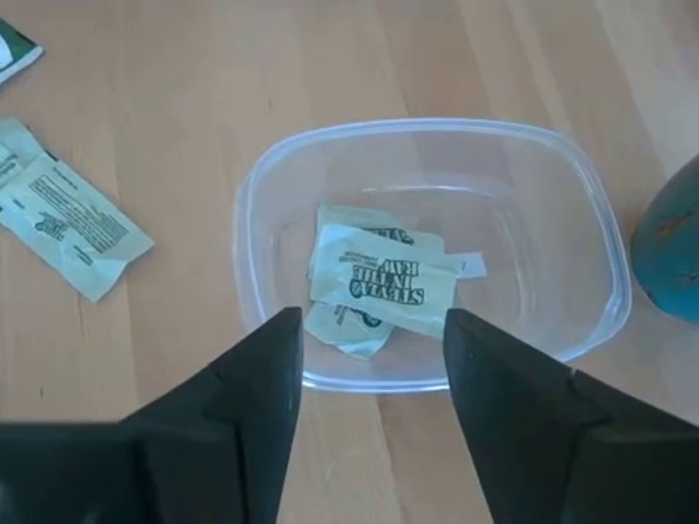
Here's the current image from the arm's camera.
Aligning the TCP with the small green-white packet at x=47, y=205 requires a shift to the left.
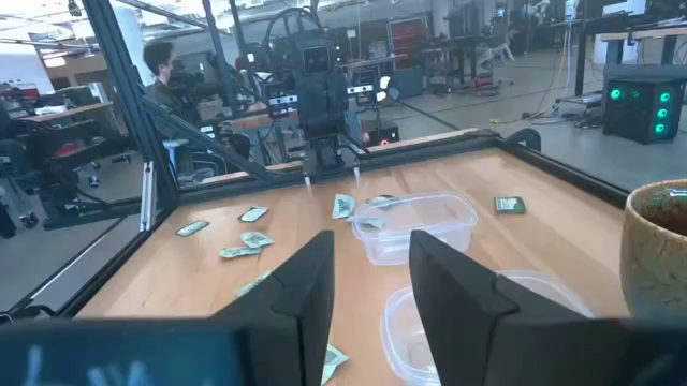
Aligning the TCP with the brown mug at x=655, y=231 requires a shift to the right.
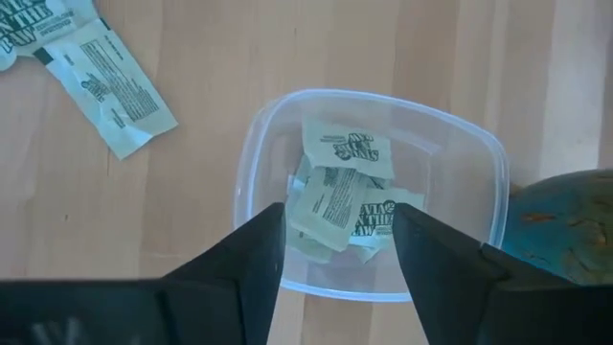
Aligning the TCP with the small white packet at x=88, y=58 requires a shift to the left.
